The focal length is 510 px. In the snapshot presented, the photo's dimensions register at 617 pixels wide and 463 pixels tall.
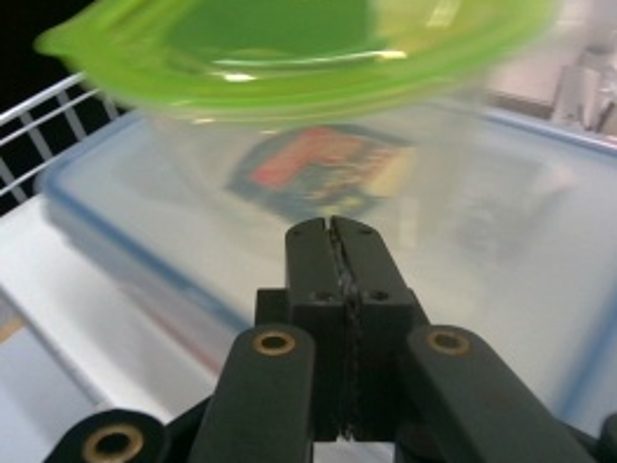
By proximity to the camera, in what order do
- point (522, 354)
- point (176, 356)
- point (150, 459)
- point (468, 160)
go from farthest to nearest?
point (176, 356)
point (468, 160)
point (522, 354)
point (150, 459)

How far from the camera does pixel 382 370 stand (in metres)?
0.079

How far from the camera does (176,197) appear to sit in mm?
171

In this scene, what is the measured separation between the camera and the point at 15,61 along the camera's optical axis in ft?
3.525

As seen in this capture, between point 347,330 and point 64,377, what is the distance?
44.1 cm

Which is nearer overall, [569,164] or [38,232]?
[569,164]

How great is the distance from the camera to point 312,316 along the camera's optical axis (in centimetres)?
7.9

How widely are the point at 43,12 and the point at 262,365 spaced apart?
49.72 inches

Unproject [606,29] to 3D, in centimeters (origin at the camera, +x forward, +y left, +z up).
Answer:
(135.4, -77.6, 52.8)

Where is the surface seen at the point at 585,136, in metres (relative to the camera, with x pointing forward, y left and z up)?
(0.166, -0.088, 0.030)

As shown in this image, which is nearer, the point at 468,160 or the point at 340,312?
the point at 340,312

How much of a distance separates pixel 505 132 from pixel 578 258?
0.193 feet

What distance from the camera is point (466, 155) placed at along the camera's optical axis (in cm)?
16.9

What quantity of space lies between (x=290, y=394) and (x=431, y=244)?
0.304 feet

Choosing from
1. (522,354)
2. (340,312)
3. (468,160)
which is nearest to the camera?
(340,312)

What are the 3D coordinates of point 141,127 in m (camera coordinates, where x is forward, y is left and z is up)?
(0.206, 0.069, 0.043)

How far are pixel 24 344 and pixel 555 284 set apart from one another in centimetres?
49.0

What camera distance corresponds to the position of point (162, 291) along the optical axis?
0.150 metres

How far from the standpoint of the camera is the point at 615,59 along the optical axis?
1.399 meters

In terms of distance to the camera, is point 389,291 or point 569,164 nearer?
point 389,291

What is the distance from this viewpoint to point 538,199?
0.150m

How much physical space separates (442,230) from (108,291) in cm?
16.3

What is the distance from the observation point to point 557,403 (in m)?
0.109
